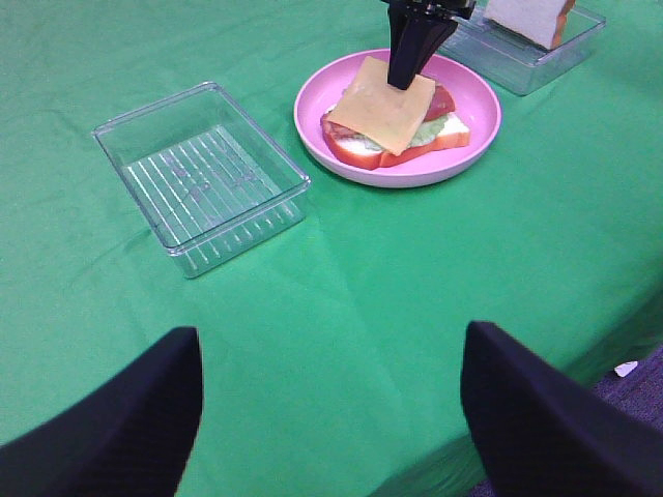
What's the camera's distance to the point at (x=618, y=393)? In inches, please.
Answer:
Its depth is about 46.2 in.
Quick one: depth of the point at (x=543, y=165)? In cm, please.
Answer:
Roughly 50.8 cm from the viewpoint.
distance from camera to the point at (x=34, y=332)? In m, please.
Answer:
Around 0.408 m.
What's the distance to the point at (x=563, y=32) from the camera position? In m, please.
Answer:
0.631 m from the camera.
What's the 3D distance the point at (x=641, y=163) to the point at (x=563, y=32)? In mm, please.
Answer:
approx 216 mm
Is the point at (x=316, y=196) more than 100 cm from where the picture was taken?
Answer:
no
